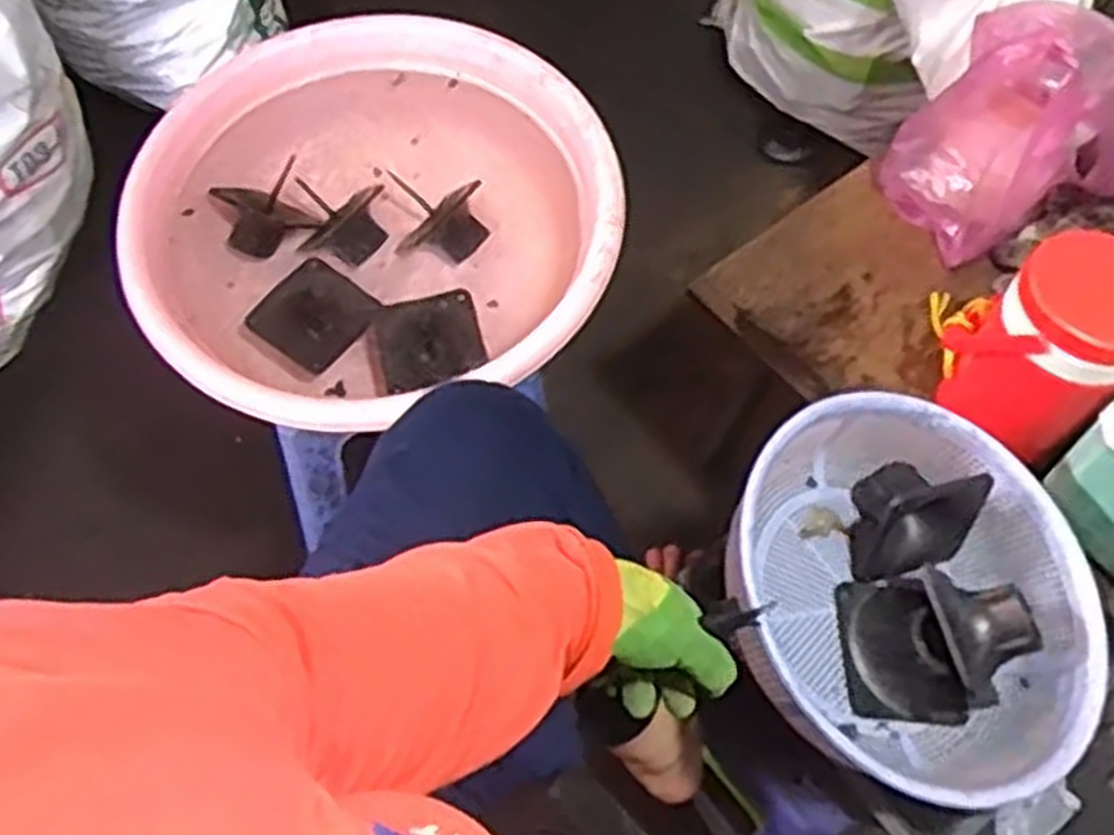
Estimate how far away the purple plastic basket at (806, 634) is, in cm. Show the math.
Edges: (919, 399), (919, 801)
Real size ≈ 28.1 cm
Size in the image = 801 - 399 = 402 px
Focal length ≈ 1020 px
Depth = focal length * real size / size in the image = 1020 * 28.1 / 402 = 71.3 cm
